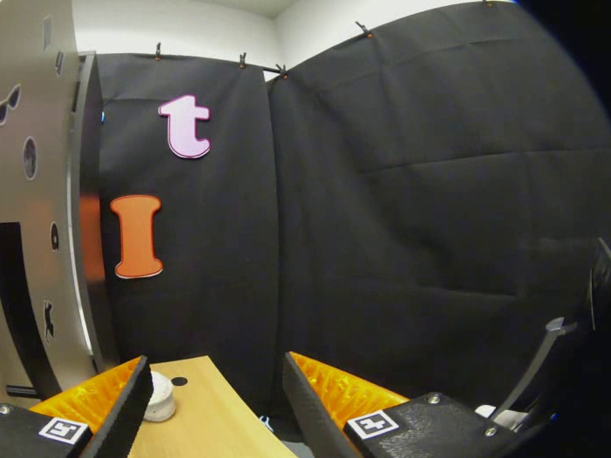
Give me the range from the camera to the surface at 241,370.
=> About 111.2 centimetres.
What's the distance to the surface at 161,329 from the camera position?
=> About 91.0 centimetres.
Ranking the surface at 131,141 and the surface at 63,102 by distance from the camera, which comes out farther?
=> The surface at 131,141.
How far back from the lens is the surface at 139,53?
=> About 83.5 centimetres.
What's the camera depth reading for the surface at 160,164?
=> About 91.5 centimetres.
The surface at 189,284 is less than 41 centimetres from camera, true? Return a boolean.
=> False
